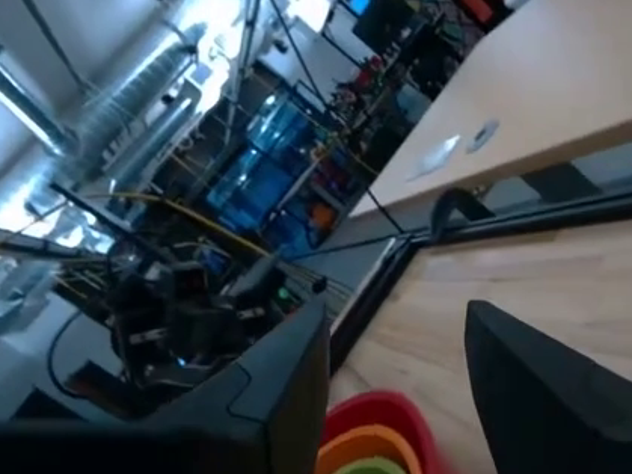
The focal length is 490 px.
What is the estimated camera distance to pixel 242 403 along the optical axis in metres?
0.062

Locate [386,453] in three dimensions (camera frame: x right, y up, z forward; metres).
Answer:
(0.049, -0.147, 0.331)

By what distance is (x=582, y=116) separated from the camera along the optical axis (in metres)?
0.536

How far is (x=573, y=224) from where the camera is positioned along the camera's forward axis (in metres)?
0.476

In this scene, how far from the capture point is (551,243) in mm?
492

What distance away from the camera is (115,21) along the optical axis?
3732 mm

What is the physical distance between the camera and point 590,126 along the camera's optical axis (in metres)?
0.504

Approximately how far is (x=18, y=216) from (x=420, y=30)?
3348 mm

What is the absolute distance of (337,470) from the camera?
1.233 feet

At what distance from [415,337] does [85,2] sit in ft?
11.786

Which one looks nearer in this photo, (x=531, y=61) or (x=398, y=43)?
(x=531, y=61)

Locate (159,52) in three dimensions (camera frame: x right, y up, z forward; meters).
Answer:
(-1.300, 1.545, 4.161)

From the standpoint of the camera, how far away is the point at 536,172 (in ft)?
1.984

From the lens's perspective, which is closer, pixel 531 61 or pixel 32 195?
pixel 531 61

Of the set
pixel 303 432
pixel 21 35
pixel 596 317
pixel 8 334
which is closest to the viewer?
pixel 303 432

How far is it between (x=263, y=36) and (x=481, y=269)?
5.001m

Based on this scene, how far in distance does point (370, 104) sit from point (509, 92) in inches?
154.47

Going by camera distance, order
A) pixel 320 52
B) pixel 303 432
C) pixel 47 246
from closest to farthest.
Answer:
pixel 303 432 < pixel 47 246 < pixel 320 52

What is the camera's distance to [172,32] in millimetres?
4184

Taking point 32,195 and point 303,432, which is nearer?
point 303,432

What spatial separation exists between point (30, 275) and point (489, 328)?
5.048 m

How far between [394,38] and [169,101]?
2295 mm

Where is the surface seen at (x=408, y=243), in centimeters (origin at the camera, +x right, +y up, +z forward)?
(16.3, -1.2, 85.4)
